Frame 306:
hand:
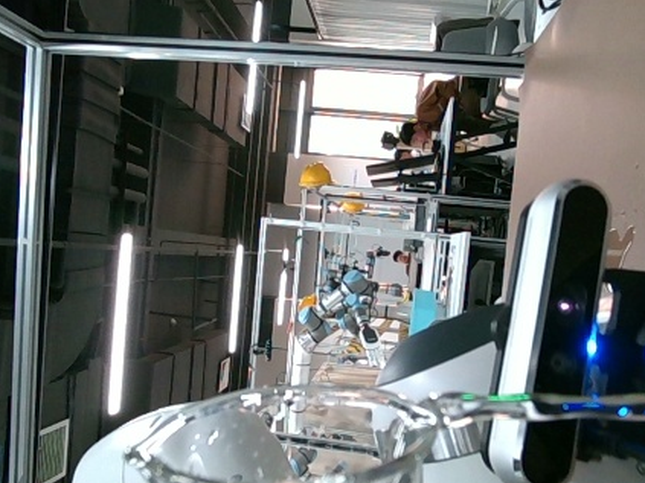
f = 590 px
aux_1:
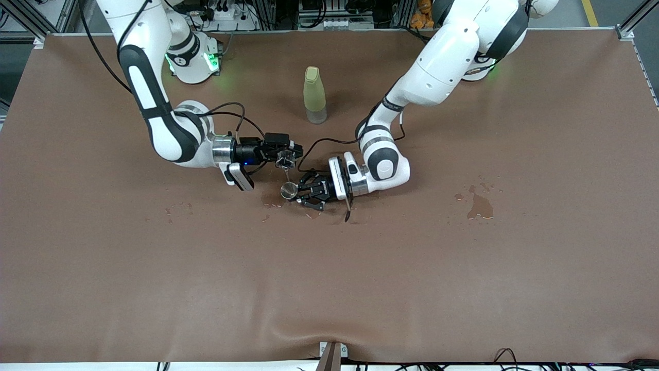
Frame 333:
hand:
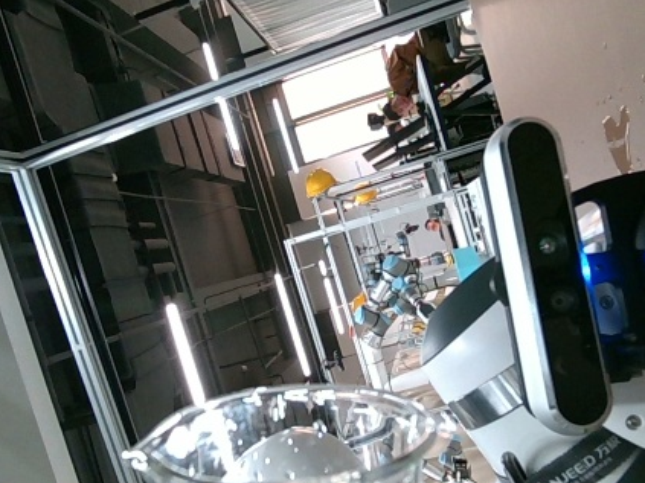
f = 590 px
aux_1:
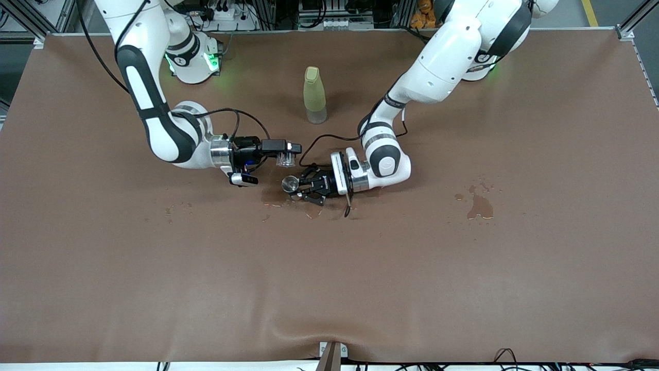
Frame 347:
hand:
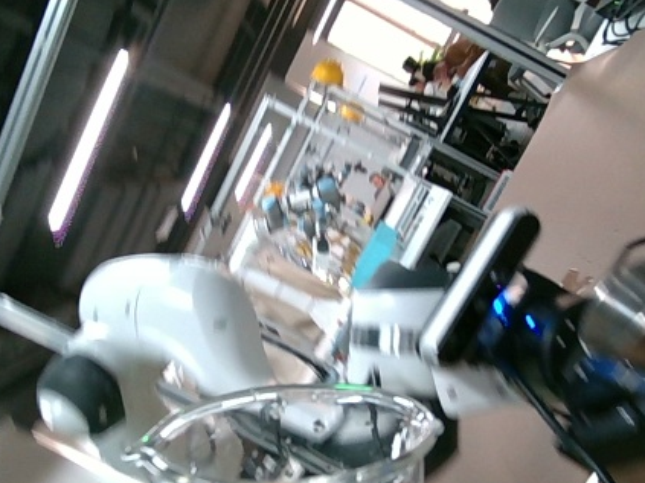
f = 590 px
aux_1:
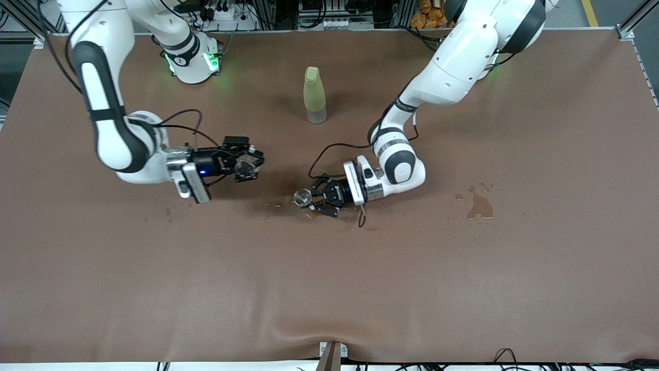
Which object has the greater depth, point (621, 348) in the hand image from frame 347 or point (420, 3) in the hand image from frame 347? point (420, 3) in the hand image from frame 347
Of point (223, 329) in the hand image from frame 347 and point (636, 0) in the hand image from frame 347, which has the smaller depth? point (223, 329) in the hand image from frame 347
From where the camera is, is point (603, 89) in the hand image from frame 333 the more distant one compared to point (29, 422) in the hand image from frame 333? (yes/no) no
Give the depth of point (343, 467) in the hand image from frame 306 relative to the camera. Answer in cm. 12.0
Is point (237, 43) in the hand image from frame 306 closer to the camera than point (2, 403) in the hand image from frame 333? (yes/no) yes
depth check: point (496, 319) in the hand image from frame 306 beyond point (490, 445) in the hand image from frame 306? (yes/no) yes
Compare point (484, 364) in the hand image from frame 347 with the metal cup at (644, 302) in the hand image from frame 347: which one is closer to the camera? metal cup at (644, 302) in the hand image from frame 347
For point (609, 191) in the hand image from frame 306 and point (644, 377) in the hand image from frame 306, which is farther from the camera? point (609, 191) in the hand image from frame 306
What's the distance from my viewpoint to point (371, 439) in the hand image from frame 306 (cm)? 12.2
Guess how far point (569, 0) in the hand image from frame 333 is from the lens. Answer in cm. 68.4
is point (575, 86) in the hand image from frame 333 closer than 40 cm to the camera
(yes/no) no
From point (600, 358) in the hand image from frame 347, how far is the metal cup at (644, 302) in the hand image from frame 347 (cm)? 3.2
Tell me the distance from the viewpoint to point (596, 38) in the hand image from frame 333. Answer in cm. 63.3
